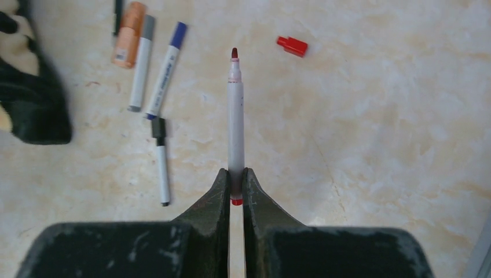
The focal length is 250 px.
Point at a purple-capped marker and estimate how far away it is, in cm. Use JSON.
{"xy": [176, 41], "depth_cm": 30.3}
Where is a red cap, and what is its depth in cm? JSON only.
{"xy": [293, 46], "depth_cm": 27.3}
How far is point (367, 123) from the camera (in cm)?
26.1
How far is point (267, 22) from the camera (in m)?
0.290
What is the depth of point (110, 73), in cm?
32.7
